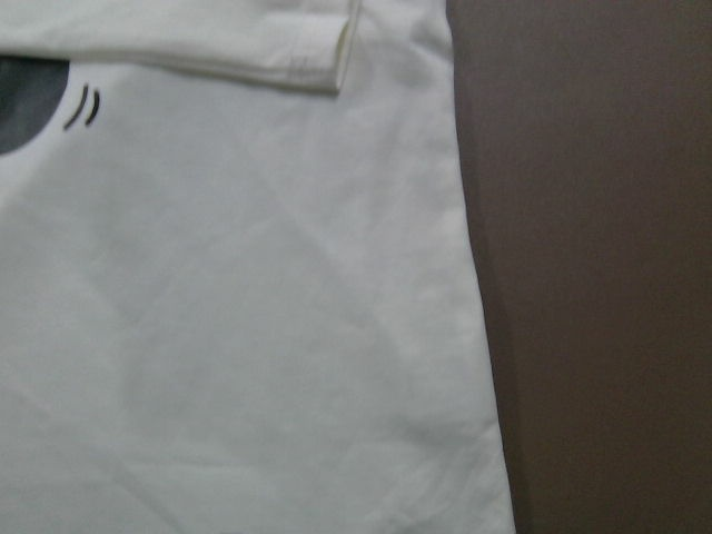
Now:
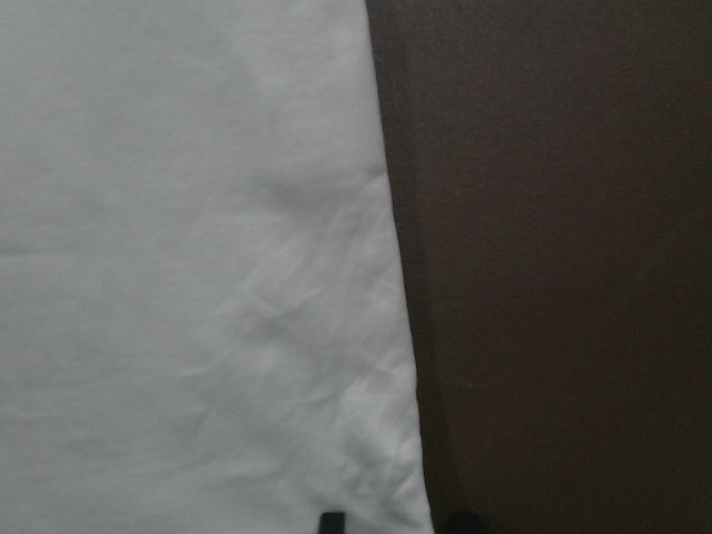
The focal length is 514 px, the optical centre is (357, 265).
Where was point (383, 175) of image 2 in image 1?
[492, 421]
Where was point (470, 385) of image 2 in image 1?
out of view
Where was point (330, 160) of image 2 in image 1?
[451, 408]
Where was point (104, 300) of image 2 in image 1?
[279, 507]
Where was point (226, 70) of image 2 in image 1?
[370, 335]
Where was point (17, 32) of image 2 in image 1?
[214, 301]
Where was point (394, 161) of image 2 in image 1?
[500, 408]
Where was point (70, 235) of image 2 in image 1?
[254, 456]
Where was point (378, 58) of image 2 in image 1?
[487, 326]
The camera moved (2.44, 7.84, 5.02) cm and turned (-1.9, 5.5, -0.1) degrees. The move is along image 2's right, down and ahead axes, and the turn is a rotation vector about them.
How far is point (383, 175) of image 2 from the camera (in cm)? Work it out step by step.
In image 1: (492, 421)
Lens distortion: small
With the camera's turn undone = (492, 421) rotated by (1.9, -5.5, 0.1) degrees = (439, 400)
Parallax in y = 400 - 175 = 225 px
Pixels from centre = 400 - 265 = 135 px
Depth = (focal length * move down - pixels from centre * move ahead) / parallax = (514 * 7.84 - 135 * 5.02) / 225 = (4029.76 - 677.7) / 225 = 3352.06 / 225 = 14.9 cm
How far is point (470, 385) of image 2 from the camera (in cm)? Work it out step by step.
In image 1: out of view, so can't triangulate
Depth by eye ≈ 14.9 cm
